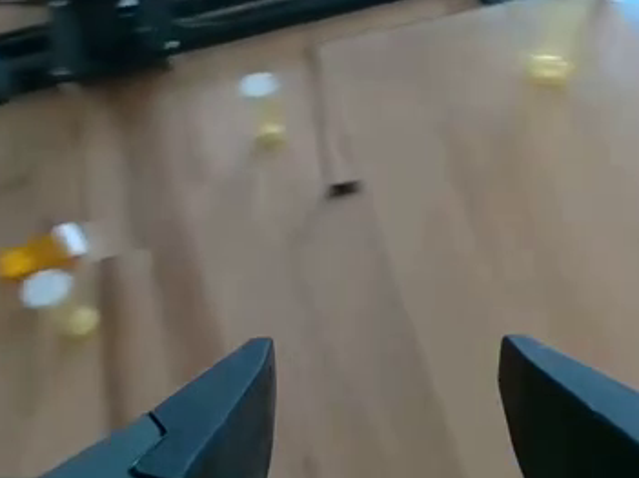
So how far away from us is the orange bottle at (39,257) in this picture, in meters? Approx. 0.468 meters
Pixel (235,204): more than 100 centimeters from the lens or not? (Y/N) N
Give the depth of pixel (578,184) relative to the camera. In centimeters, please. Approx. 29.6 centimeters
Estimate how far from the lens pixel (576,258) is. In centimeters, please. Approx. 27.3 centimeters
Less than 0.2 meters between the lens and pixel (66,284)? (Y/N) N
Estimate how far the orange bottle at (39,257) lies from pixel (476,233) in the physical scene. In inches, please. Approx. 13.7 inches
